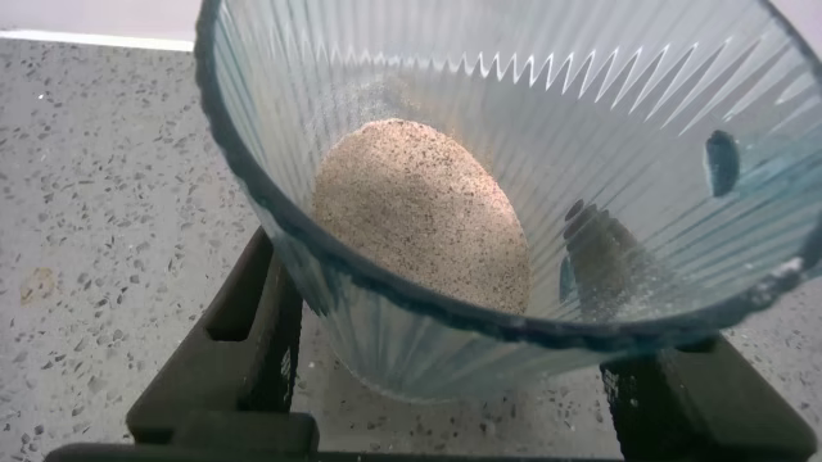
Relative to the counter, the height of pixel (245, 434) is 10.0 centimetres.
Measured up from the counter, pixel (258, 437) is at 10.0 centimetres.
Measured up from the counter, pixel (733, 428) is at 10.8 centimetres.
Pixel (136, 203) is 0.0 centimetres above the counter.
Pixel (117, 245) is 0.0 centimetres above the counter.
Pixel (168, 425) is 9.7 centimetres above the counter.
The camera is 17.0 centimetres above the counter.
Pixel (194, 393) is 9.4 centimetres above the counter.
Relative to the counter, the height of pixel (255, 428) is 10.0 centimetres.
